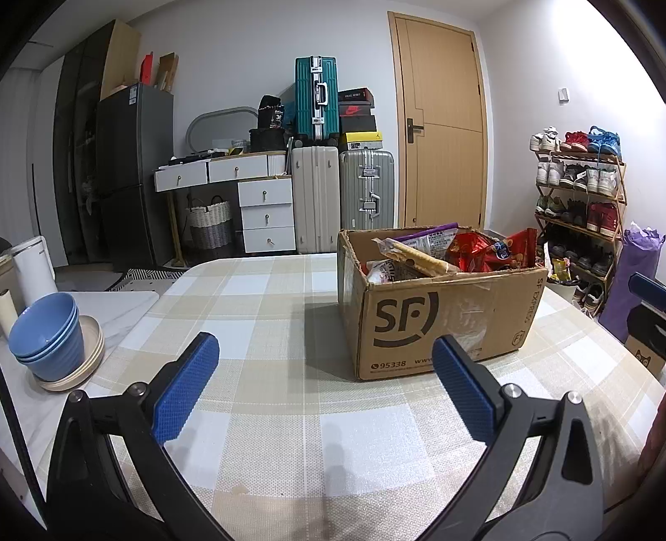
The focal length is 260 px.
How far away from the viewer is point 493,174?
242.4 cm

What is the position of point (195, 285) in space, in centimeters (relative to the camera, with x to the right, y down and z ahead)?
(-30.9, 3.6, 51.7)

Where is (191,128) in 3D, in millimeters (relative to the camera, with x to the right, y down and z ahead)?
(-1380, -1376, 1935)

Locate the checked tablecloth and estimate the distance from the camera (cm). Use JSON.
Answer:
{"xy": [258, 308], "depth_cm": 43.5}

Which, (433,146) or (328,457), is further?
(433,146)

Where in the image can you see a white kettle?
(32, 270)

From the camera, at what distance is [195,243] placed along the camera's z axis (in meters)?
2.020

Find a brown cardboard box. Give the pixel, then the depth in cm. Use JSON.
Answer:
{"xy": [442, 316], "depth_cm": 23.9}

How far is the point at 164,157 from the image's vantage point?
1.825 m

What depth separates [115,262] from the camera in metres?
1.946

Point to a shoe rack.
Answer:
(580, 195)

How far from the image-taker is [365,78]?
1944 millimetres

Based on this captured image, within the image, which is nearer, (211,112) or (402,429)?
(402,429)

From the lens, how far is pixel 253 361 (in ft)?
1.026

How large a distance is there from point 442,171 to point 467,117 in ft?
2.437

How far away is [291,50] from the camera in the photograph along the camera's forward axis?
5.757 ft

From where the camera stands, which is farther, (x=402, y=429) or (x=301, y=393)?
(x=301, y=393)

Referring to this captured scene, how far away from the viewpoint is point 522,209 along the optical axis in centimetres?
201.5

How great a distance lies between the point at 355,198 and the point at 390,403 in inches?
67.36

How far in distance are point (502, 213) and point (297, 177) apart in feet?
7.404

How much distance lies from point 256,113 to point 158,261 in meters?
1.635
